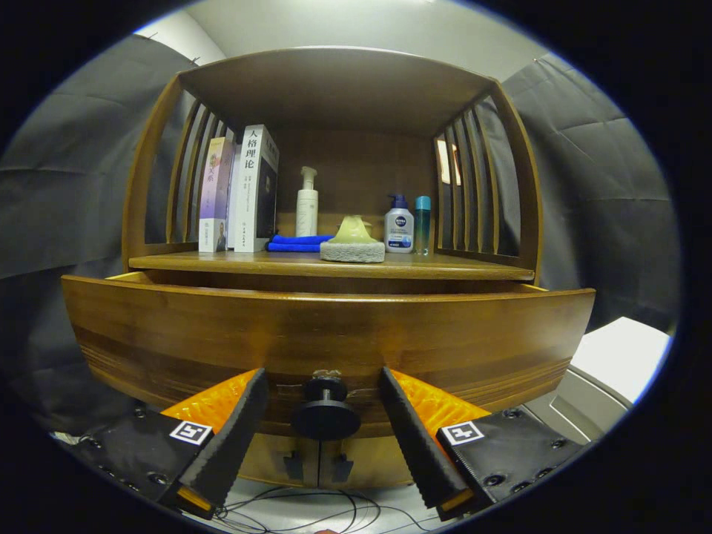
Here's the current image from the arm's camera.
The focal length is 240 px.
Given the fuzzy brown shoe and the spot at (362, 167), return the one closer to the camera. Not in frame
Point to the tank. Not visible
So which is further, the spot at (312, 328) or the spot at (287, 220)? The spot at (287, 220)
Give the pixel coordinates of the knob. (325, 411)
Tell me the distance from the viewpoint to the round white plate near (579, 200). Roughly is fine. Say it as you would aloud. No round white plate in view
